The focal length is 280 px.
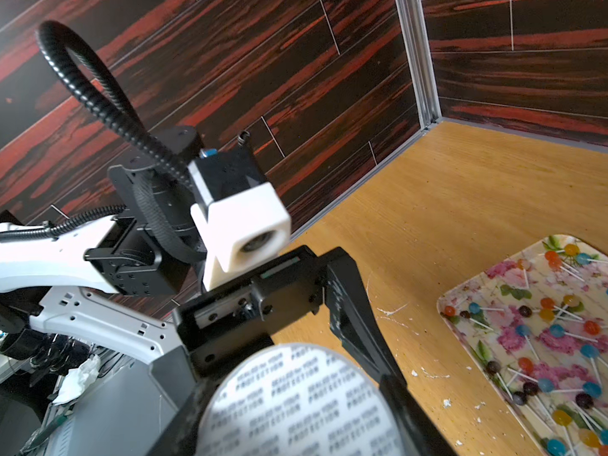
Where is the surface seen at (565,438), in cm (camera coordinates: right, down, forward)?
(27.2, 20.7, 30.7)

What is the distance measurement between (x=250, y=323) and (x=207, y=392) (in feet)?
0.357

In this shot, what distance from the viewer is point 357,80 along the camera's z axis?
723mm

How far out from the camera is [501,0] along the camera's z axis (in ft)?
1.742

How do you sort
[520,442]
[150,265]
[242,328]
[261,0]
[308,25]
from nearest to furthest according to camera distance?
1. [242,328]
2. [150,265]
3. [520,442]
4. [261,0]
5. [308,25]

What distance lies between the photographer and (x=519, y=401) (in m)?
0.335

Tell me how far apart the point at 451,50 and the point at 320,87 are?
309 millimetres

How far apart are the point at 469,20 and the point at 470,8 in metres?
0.020

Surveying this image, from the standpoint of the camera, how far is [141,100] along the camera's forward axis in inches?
21.43

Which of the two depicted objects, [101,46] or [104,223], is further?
[101,46]

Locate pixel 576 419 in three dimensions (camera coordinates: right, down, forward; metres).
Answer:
(0.289, 0.191, 0.313)

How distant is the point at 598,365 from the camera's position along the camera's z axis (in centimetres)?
33.3

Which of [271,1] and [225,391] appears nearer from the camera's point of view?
[225,391]

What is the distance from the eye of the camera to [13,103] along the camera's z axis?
46.9 centimetres

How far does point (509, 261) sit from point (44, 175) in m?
0.836

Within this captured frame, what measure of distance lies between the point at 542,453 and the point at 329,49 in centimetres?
72.5

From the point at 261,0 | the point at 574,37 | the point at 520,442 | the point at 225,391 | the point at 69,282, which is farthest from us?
the point at 261,0

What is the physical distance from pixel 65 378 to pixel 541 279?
116.9cm

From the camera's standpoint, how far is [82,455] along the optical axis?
583 mm

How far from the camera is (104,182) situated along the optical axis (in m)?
0.578

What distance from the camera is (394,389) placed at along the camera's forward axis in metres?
0.078

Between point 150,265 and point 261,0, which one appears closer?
point 150,265

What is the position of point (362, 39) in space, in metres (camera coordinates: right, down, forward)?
(0.137, -0.416, 0.686)
